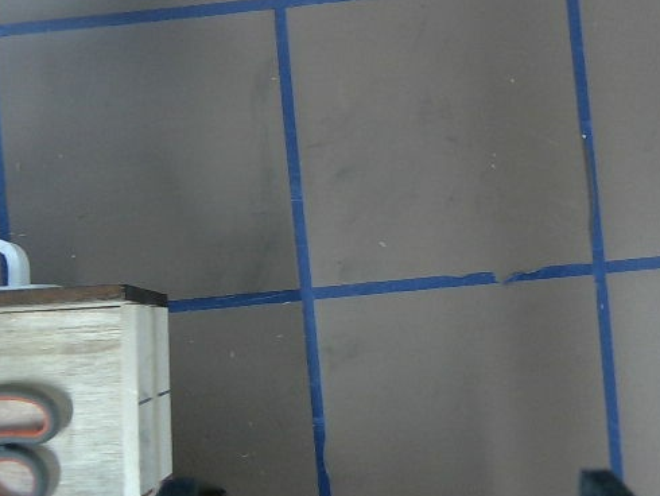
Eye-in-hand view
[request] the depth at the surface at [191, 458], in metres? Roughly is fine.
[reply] 0.51 metres
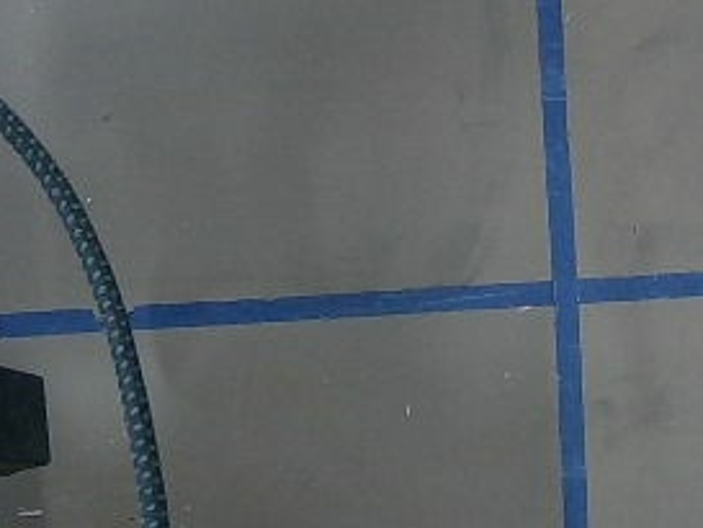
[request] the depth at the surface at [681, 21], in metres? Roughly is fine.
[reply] 0.47 metres
